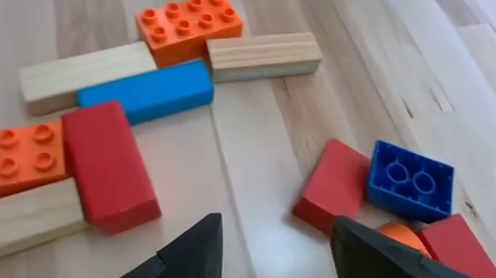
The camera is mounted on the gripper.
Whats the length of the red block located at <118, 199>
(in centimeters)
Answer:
6.4
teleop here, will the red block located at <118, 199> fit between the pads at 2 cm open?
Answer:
No.
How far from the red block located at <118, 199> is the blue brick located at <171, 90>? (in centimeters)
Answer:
7.7
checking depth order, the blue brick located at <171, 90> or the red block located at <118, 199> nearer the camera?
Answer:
red block
